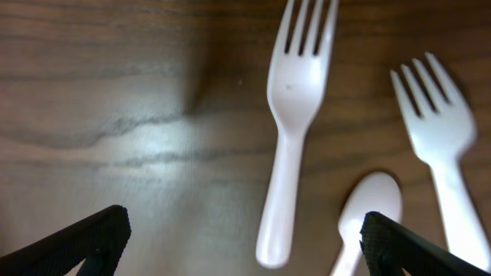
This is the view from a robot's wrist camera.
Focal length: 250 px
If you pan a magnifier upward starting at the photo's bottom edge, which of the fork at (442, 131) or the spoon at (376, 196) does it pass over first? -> the spoon
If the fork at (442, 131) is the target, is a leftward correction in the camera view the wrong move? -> yes
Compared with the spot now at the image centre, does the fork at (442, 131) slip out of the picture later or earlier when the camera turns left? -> earlier
